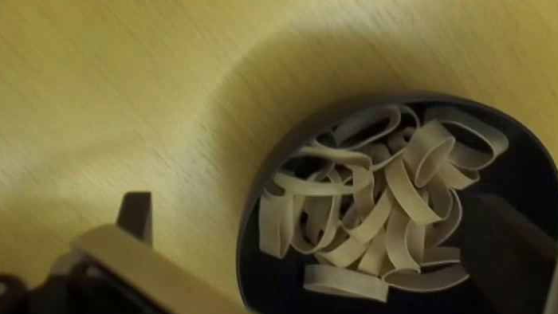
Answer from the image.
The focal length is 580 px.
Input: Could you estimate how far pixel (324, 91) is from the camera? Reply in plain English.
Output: The camera is separated from pixel (324, 91) by 33.9 centimeters.
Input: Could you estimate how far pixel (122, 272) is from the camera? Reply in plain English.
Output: The camera is separated from pixel (122, 272) by 10.2 centimeters.
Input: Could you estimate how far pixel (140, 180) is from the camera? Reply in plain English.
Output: The camera is separated from pixel (140, 180) by 34.4 centimeters.
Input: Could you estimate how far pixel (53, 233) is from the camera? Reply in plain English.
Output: The camera is separated from pixel (53, 233) by 35.0 centimeters.
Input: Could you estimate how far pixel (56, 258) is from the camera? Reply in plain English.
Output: The camera is separated from pixel (56, 258) by 35.7 centimeters.
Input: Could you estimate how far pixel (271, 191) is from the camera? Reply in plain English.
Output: The camera is separated from pixel (271, 191) by 33.8 centimeters.
